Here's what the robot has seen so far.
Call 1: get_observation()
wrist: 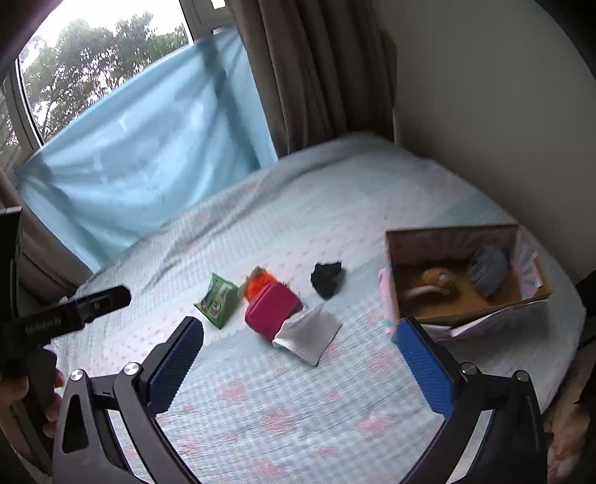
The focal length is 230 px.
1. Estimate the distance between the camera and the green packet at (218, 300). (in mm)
454
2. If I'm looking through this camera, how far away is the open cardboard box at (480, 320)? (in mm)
241
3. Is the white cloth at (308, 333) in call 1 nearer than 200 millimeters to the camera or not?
no
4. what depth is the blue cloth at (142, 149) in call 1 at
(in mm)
721
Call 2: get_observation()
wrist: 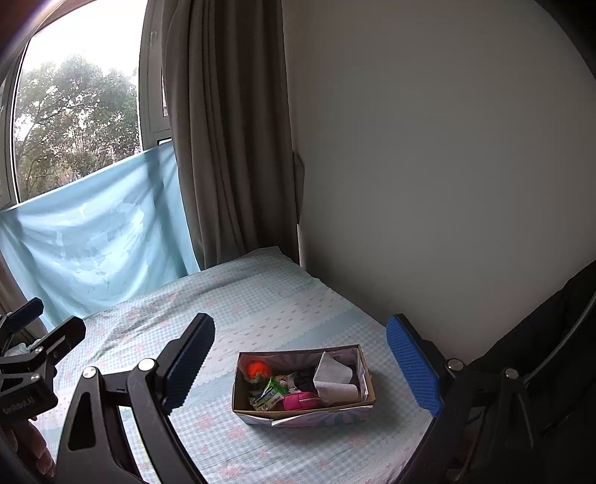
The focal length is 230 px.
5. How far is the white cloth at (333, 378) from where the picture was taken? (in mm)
491
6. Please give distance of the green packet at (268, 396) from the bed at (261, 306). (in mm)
396
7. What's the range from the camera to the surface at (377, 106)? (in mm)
583
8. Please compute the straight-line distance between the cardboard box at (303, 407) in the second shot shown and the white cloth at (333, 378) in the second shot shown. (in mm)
111
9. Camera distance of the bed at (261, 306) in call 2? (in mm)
828
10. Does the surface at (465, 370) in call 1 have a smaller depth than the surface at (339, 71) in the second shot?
yes
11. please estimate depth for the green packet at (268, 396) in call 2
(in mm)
469
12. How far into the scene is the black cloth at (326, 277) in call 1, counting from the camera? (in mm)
448
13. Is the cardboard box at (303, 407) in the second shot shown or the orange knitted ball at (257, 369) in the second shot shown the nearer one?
cardboard box
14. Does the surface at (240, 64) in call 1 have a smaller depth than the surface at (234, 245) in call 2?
yes
